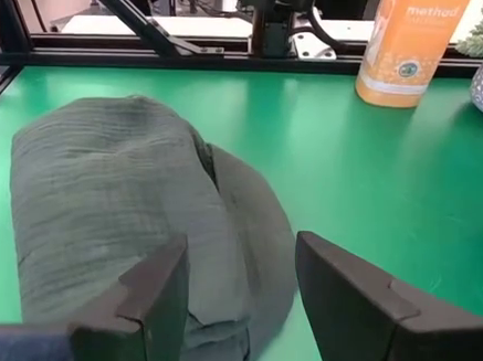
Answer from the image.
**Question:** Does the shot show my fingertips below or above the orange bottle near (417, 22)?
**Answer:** below

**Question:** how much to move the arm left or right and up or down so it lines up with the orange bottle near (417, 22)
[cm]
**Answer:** 20.5 centimetres right, 9.1 centimetres up

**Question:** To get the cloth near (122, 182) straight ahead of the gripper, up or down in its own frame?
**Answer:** down

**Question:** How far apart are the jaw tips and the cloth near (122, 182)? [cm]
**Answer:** 15.1 centimetres

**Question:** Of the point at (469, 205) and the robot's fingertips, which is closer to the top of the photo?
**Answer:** the point at (469, 205)

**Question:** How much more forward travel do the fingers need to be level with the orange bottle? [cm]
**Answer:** 30.4 centimetres

